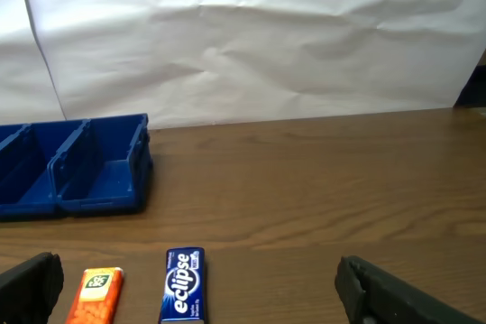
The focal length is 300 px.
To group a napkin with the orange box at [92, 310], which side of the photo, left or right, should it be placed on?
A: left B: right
A
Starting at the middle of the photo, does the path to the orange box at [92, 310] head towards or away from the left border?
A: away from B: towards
B
